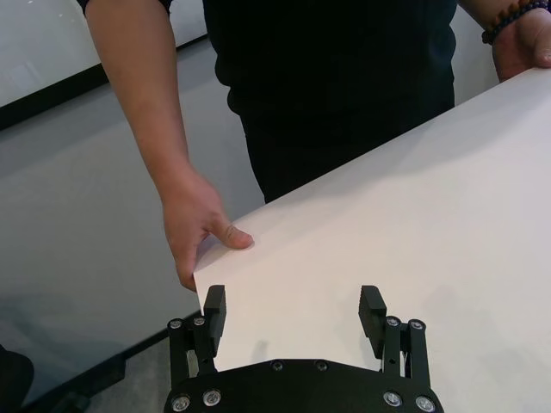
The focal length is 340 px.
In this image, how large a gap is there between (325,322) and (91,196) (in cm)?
113.4

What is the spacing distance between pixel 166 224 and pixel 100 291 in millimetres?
1122

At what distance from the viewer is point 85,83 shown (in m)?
1.024

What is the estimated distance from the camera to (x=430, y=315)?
0.739 ft

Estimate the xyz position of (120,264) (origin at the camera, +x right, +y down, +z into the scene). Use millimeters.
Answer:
(-583, 210, 1296)

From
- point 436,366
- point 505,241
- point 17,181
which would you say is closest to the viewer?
point 436,366

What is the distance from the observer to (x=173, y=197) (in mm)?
376

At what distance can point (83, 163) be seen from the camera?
3.650 ft

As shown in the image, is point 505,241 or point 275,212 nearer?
point 505,241

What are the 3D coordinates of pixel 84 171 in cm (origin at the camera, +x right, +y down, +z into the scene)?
(-62.6, -12.9, 112.4)

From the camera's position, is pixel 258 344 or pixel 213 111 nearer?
pixel 258 344

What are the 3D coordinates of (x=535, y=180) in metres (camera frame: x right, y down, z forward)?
(0.233, -0.026, 0.295)

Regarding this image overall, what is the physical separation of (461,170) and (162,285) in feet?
4.196

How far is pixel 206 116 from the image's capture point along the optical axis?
3.868 ft

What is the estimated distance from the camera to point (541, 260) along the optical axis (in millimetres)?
228

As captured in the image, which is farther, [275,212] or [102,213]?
[102,213]

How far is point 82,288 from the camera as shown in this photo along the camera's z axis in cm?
128.5

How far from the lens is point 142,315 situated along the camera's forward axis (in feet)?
4.664

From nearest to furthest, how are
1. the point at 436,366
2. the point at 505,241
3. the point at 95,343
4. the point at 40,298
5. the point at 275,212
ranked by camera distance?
1. the point at 436,366
2. the point at 505,241
3. the point at 275,212
4. the point at 40,298
5. the point at 95,343

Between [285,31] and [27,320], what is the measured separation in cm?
142.2

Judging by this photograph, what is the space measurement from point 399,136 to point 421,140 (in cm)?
3.9

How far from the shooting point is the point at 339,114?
46.1 centimetres

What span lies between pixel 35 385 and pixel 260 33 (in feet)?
5.448
